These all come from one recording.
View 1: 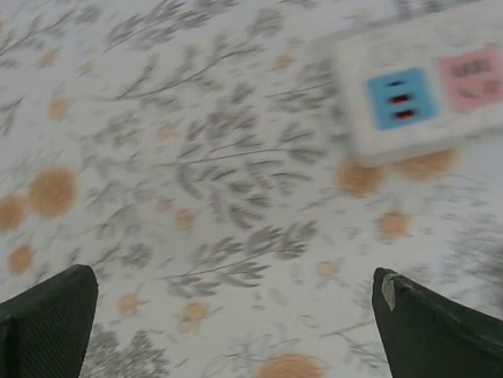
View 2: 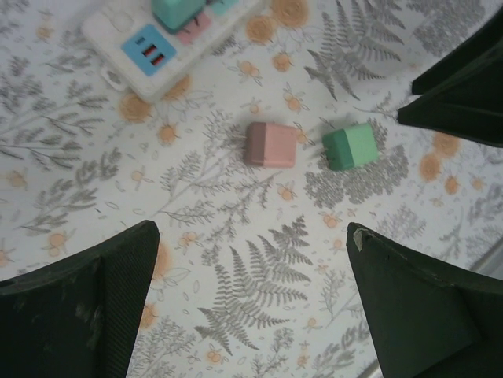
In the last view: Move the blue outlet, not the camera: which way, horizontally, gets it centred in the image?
right
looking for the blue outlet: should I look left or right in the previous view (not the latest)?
right
